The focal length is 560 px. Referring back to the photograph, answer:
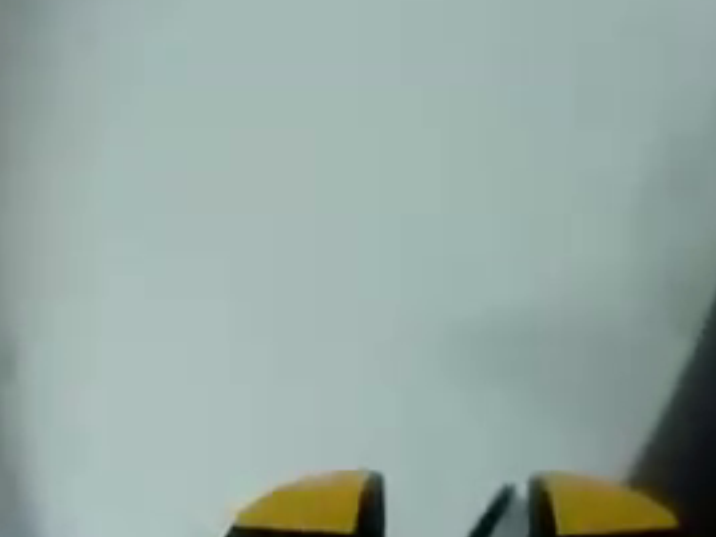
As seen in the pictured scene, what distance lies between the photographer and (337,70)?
0.67 m

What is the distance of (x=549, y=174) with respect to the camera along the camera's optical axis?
1.821ft

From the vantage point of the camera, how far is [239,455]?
34.47 inches

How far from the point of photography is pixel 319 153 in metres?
0.70

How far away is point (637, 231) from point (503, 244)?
145 millimetres

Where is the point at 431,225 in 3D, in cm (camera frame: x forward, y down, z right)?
(63.5, -4.8, 8.3)

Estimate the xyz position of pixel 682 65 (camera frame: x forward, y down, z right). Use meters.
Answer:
(0.461, -0.198, 0.314)

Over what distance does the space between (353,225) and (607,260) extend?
0.996 feet

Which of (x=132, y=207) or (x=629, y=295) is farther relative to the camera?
(x=132, y=207)

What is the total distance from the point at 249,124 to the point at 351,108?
16.8 centimetres

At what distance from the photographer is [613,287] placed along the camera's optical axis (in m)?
0.54

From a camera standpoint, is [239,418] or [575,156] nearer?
[575,156]

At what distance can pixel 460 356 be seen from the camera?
643 millimetres

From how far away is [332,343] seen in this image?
73.5 cm

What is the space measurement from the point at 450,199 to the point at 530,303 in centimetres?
14.6

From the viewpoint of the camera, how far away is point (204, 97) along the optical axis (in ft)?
2.61

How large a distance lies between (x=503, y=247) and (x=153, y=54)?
649mm

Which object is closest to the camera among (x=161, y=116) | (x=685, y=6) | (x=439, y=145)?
(x=685, y=6)

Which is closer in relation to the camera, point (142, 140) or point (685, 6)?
point (685, 6)

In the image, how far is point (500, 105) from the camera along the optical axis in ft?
1.87

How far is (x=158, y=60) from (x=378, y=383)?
60.9 cm

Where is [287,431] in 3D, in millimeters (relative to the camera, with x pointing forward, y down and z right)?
(808, 240, -109)

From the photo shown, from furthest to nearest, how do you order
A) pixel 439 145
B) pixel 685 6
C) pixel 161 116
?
1. pixel 161 116
2. pixel 439 145
3. pixel 685 6
